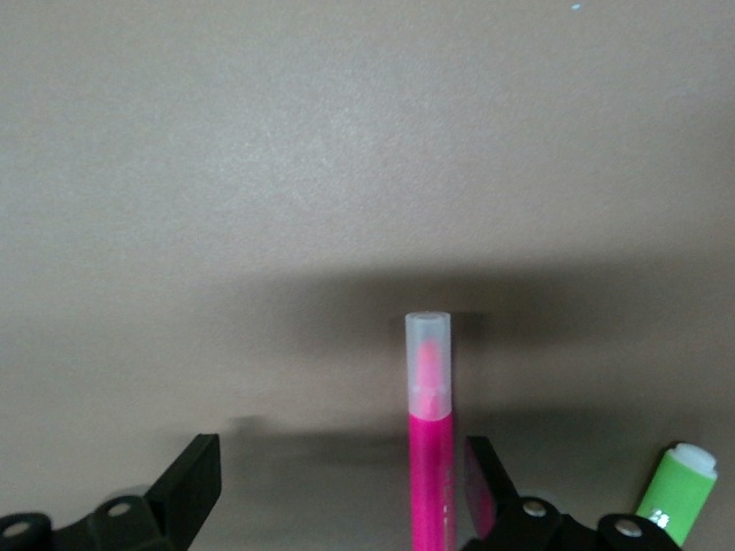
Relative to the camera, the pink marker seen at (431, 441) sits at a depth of 15.2 cm.
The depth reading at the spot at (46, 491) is 17.4 cm.
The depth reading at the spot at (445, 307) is 15.5 cm.
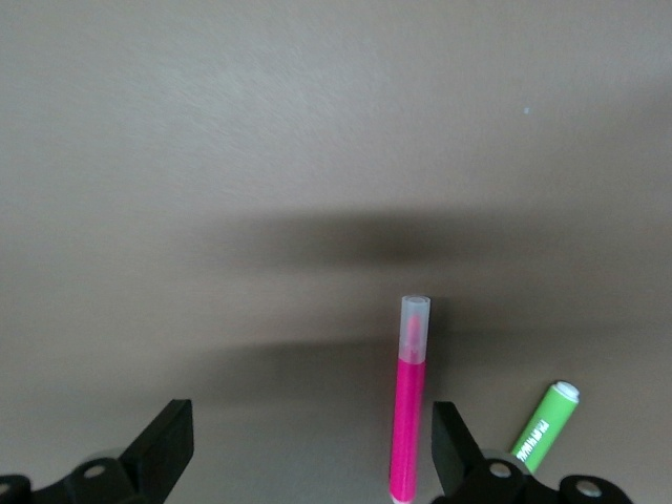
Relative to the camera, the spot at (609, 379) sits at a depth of 23.8 cm.
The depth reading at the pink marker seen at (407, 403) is 22.9 cm.
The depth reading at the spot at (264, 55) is 19.6 cm.
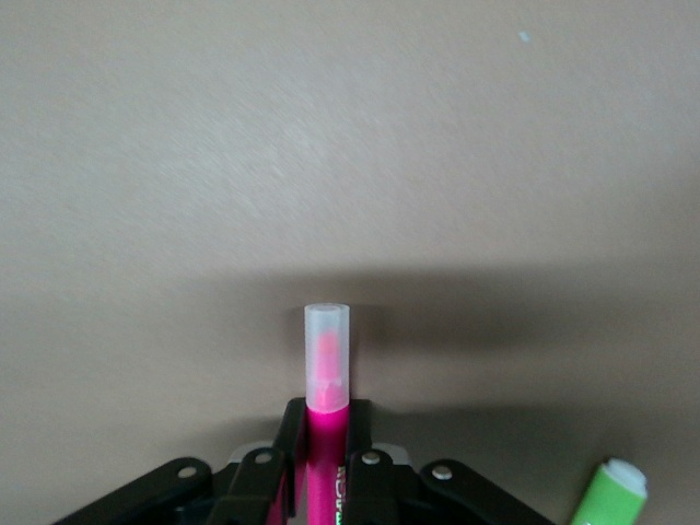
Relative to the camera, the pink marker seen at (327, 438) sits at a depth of 14.0 cm.
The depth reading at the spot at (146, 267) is 15.1 cm.
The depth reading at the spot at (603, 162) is 14.4 cm.
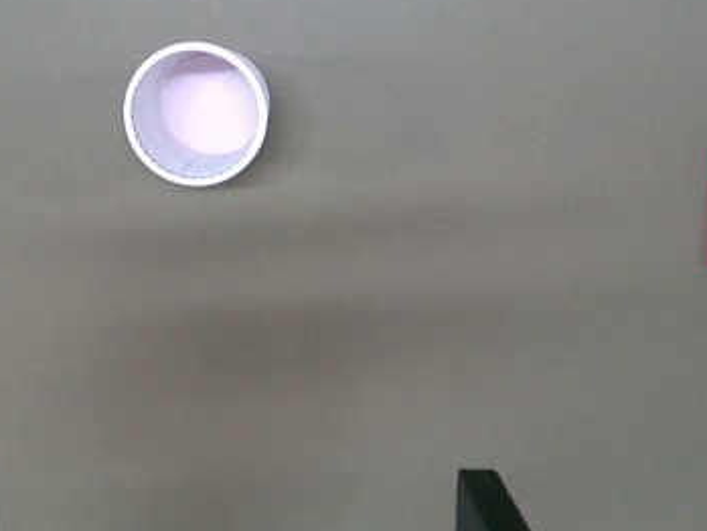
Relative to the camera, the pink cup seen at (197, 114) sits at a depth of 57.0 cm.
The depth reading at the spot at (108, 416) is 64.1 cm.
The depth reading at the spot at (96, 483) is 65.8 cm.
